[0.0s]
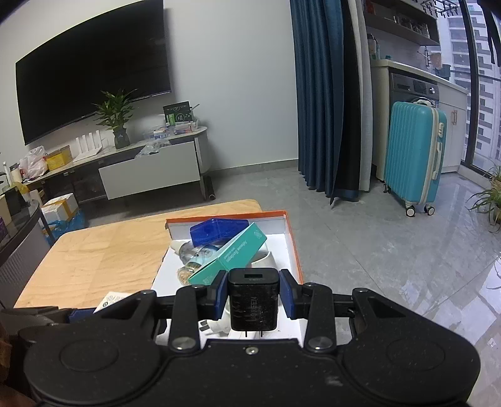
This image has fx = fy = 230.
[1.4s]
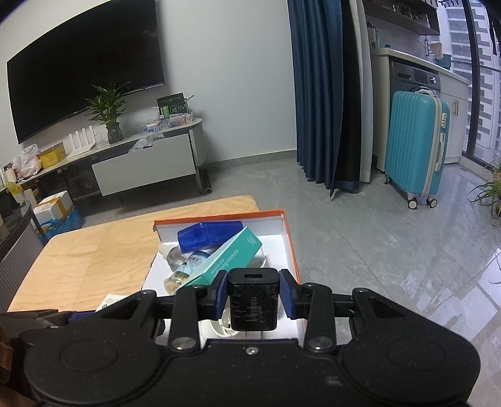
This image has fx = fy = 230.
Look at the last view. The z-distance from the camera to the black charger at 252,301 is 120 mm.
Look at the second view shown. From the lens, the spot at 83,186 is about 1288 mm away.
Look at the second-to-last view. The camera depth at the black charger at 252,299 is 119 mm.
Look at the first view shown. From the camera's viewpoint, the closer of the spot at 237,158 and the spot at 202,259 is the spot at 202,259.
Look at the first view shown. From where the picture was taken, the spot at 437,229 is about 1007 mm away.
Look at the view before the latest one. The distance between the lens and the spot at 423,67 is 1604 mm.
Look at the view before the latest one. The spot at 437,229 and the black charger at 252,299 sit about 1354 mm from each other.
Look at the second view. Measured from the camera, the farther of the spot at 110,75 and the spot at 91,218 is the spot at 91,218.
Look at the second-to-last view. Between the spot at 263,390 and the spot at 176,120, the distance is 1685 mm.
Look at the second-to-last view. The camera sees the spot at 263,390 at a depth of 41 mm.
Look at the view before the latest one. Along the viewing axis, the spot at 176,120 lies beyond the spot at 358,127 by 338 mm.
